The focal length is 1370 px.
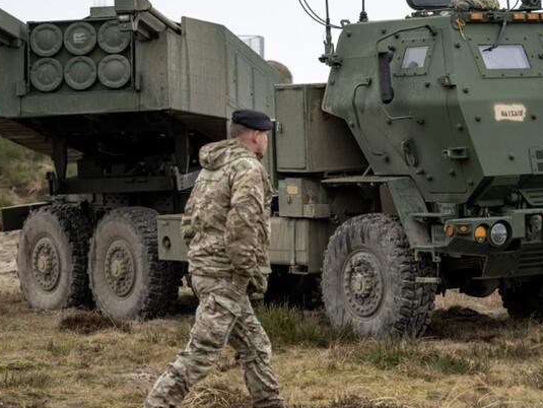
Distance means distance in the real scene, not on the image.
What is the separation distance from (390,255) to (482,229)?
0.95 meters

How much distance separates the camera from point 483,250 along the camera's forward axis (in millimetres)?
10805

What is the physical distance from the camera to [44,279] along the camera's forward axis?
1567 cm

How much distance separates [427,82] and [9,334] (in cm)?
471

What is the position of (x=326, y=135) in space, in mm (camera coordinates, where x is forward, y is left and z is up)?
(12627, -507, 634)

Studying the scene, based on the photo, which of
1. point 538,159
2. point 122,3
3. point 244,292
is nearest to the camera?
point 244,292

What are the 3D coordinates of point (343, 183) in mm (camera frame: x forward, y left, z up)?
(12212, -645, 186)

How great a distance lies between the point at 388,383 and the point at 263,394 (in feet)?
6.12

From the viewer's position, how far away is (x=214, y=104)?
14.2 meters

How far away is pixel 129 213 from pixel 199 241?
699 centimetres

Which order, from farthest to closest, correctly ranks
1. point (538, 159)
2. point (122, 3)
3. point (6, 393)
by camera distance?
point (122, 3) → point (538, 159) → point (6, 393)

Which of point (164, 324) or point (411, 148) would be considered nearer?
point (411, 148)

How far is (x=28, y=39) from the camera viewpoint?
1427cm

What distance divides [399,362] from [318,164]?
3038 mm

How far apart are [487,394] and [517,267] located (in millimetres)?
2995

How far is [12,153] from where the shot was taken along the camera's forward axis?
31355 mm

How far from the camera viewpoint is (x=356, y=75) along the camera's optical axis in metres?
12.0

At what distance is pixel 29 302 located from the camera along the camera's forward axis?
1584 cm

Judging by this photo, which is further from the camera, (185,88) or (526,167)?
(185,88)

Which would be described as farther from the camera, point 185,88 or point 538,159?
point 185,88

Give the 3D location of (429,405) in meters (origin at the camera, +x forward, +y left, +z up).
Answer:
(8.25, -0.96, -1.22)

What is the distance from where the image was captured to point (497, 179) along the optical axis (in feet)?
35.7

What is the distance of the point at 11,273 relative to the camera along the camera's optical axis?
20.8m
